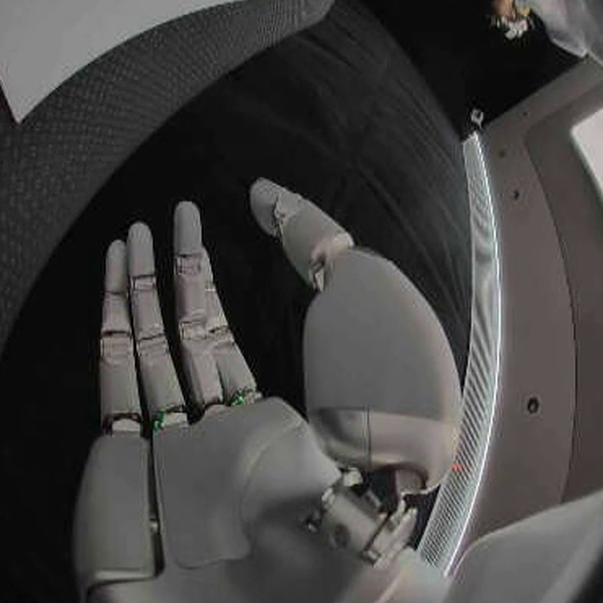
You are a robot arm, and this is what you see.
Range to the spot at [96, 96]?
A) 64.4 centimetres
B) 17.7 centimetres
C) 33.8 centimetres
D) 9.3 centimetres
D
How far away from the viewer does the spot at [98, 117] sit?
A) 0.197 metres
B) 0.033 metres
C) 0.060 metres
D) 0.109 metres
D
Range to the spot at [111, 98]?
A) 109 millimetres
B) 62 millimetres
A
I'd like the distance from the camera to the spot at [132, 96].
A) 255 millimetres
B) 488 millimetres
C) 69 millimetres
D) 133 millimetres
D
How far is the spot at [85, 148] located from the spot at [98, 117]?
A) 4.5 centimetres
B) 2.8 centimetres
B
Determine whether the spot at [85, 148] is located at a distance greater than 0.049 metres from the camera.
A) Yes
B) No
A
